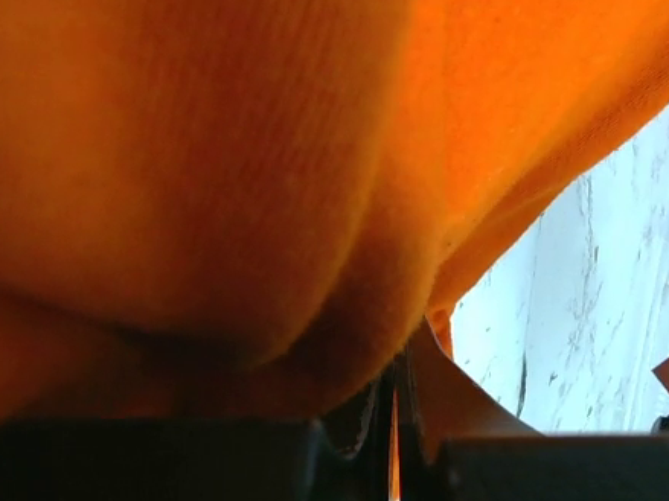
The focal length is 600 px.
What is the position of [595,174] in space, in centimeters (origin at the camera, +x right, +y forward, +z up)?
(18.1, 39.8, 5.3)

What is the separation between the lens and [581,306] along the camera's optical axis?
435 mm

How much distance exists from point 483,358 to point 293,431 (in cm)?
30.5

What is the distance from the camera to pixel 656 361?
663mm

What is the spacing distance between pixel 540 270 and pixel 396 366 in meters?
0.285

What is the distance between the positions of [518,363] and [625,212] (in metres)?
0.194

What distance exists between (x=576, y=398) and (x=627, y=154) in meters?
0.201

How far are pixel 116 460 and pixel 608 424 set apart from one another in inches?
25.07

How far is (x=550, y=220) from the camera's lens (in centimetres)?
35.6

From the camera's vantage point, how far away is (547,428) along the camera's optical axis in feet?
1.421

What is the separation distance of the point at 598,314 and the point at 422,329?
0.406 meters

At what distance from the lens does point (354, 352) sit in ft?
0.307

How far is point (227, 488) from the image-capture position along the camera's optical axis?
33 millimetres

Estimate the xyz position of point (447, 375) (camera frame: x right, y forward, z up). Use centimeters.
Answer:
(1.8, 9.4, -2.0)

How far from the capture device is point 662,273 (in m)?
0.618

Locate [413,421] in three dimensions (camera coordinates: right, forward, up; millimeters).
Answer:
(10, 76, -22)

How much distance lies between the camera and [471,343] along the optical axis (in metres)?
0.310

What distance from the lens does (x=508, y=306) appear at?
33.6cm
